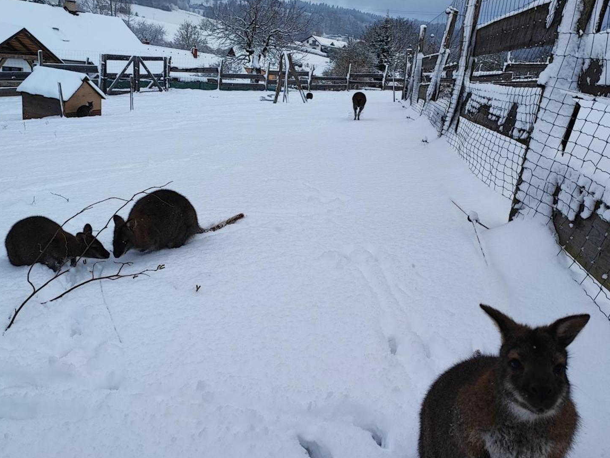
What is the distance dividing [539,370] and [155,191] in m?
3.97

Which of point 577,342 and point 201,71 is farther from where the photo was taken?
point 201,71

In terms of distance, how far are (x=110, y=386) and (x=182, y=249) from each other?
213 cm

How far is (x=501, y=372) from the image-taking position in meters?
1.63

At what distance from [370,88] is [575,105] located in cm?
3224

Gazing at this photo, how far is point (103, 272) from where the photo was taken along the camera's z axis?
4.03 meters

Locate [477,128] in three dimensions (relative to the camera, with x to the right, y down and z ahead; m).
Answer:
(2.58, -1.48, 6.66)

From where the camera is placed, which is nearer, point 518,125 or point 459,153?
point 518,125

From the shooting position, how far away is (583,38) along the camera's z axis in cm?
350

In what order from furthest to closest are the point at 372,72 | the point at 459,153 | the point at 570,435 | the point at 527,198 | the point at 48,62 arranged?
the point at 372,72 > the point at 48,62 > the point at 459,153 > the point at 527,198 > the point at 570,435

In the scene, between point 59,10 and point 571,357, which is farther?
point 59,10

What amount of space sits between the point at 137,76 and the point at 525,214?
949 inches

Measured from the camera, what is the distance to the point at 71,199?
573cm

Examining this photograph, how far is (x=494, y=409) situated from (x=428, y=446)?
1.14 ft

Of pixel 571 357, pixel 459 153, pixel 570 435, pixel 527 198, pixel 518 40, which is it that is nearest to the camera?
pixel 570 435

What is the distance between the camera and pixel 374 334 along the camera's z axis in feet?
9.45

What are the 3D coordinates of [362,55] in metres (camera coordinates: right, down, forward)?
(6.59, -19.32, 51.57)

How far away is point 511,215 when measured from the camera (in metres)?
4.17

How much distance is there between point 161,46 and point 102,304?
90080 millimetres

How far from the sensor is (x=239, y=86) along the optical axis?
30.3 m

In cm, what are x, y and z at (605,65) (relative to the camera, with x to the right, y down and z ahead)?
(212, -115, 310)

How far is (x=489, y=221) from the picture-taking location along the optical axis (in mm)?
4448

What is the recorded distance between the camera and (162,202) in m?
4.46
